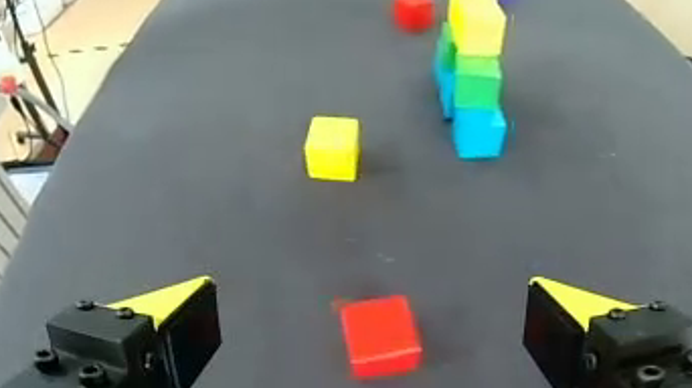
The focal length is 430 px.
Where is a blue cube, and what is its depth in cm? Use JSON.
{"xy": [480, 128], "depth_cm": 29.1}
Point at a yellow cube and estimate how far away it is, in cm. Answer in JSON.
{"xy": [330, 148], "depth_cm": 26.7}
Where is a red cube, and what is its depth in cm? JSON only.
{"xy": [381, 332], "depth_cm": 17.7}
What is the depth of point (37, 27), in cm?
212.7
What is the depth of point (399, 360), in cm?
17.5
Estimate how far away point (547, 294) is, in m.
0.090
